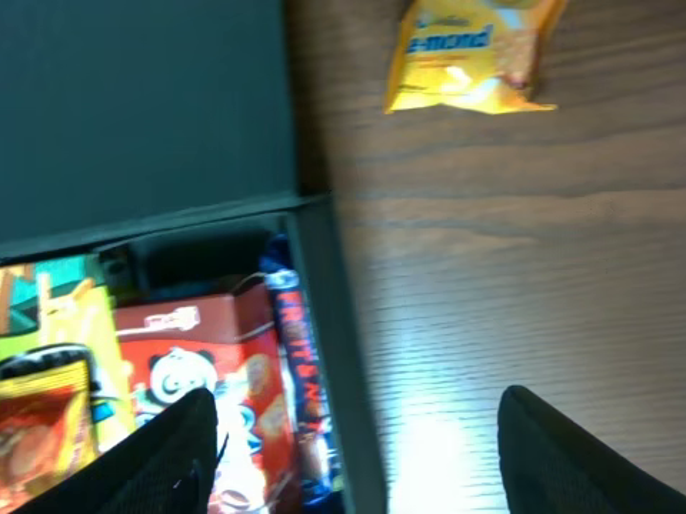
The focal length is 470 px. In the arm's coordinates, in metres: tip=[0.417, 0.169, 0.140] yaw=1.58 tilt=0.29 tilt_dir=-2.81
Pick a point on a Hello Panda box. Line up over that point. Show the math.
Hello Panda box: at (199, 341)
Going straight down, the gripper lands at: (380, 278)
Error right in the picture ≈ -0.078 m
Error up in the picture ≈ -0.021 m
Picture right, in the arm's axes = (cos(yaw), sin(yaw)) = (cos(1.58), sin(1.58)) = (-0.009, 1.000)
Picture up, in the arm's axes = (-sin(yaw), cos(yaw)) = (-1.000, -0.009)
Move = error right × picture right + error up × picture up = -0.078 × (-0.009, 1.000) + (-0.021) × (-1.000, -0.009) = (0.022, -0.078) m
New position = tip + move = (0.417, 0.169) + (0.022, -0.078) = (0.439, 0.091) m
Length of the move = √(0.022² + (-0.078)²) = 0.081 m
Lined up before moving (within 0.02 m)? 0.081 ≥ 0.02, so no
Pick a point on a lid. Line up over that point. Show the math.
Lid: at (96, 113)
Going straight down, the gripper lands at: (380, 278)
Error right in the picture ≈ -0.108 m
Error up in the picture ≈ 0.076 m
Picture right, in the arm's axes = (cos(yaw), sin(yaw)) = (cos(1.58), sin(1.58)) = (-0.009, 1.000)
Picture up, in the arm's axes = (-sin(yaw), cos(yaw)) = (-1.000, -0.009)
Move = error right × picture right + error up × picture up = -0.108 × (-0.009, 1.000) + 0.076 × (-1.000, -0.009) = (-0.075, -0.109) m
New position = tip + move = (0.417, 0.169) + (-0.075, -0.109) = (0.342, 0.060) m
Length of the move = √((-0.075)² + (-0.109)²) = 0.132 m
Lined up before moving (within 0.02 m)? 0.132 ≥ 0.02, so no
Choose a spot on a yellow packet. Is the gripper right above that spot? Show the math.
Yellow packet: at (30, 423)
Going straight down, the gripper lands at: (380, 278)
Error right in the picture ≈ -0.162 m
Error up in the picture ≈ -0.063 m
Picture right, in the arm's axes = (cos(yaw), sin(yaw)) = (cos(1.58), sin(1.58)) = (-0.009, 1.000)
Picture up, in the arm's axes = (-sin(yaw), cos(yaw)) = (-1.000, -0.009)
Move = error right × picture right + error up × picture up = -0.162 × (-0.009, 1.000) + (-0.063) × (-1.000, -0.009) = (0.064, -0.161) m
New position = tip + move = (0.417, 0.169) + (0.064, -0.161) = (0.481, 0.008) m
Length of the move = √(0.064² + (-0.161)²) = 0.173 m
Lined up (within 0.02 m)? 0.173 ≥ 0.02, so no
